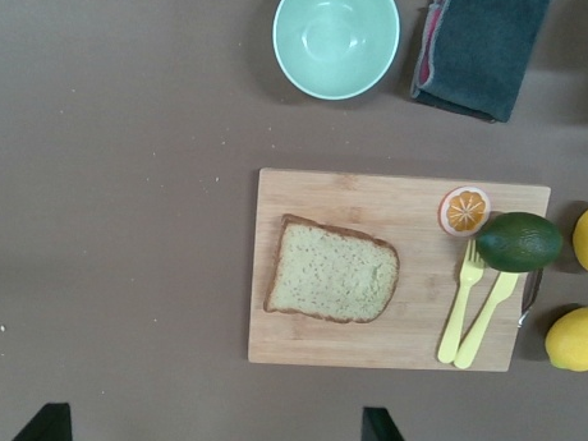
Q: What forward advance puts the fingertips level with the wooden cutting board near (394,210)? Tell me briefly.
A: 396 millimetres.
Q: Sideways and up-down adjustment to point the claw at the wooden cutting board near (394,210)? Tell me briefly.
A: About 172 millimetres right and 46 millimetres up.
